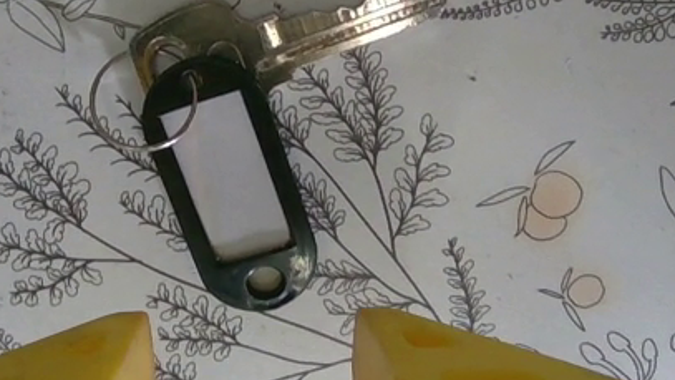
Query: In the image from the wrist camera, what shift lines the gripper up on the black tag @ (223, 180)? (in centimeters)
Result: Roughly 0.5 cm to the left and 1.0 cm up.
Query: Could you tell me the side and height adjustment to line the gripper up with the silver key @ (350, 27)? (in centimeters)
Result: 1.6 cm to the right and 3.6 cm up to line up with the silver key @ (350, 27).
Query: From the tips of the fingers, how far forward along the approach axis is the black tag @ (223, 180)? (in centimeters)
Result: 2.7 cm ahead.
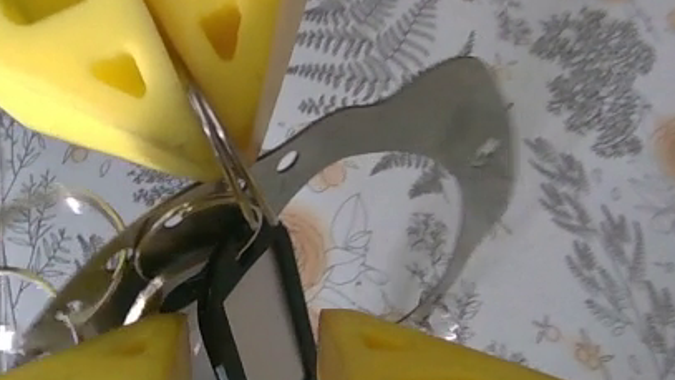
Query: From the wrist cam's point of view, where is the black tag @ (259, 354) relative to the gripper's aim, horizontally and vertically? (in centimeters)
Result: 0.1 cm to the right and 0.9 cm down.
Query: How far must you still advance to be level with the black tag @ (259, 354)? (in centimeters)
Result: Looks like 0.7 cm.
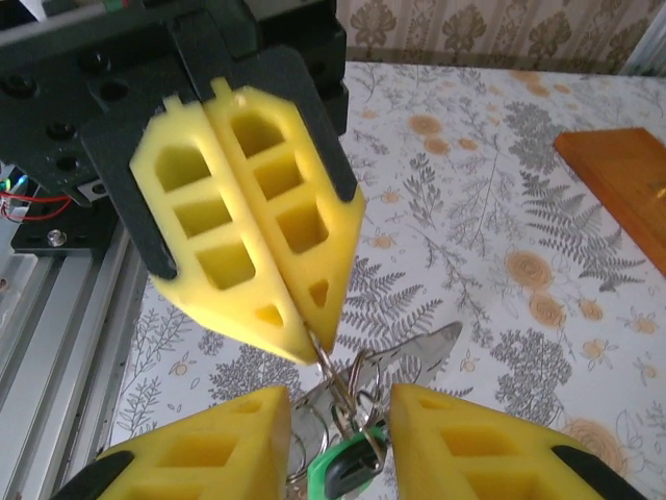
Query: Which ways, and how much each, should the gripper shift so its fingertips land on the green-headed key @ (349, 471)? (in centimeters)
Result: Roughly 0.2 cm to the right, 2.2 cm down and 0.0 cm back.
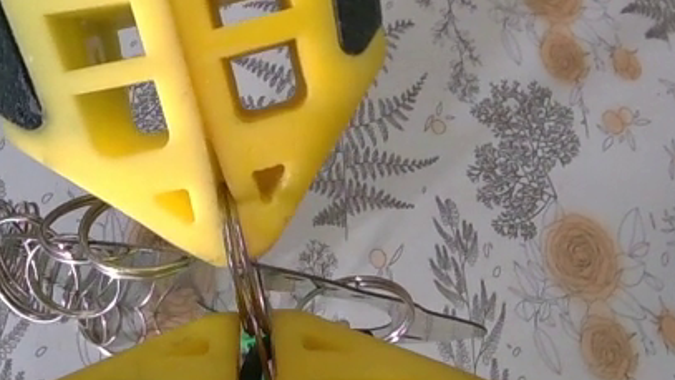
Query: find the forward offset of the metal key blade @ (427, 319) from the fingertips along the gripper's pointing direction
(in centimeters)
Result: The metal key blade @ (427, 319) is 14.3 cm ahead.
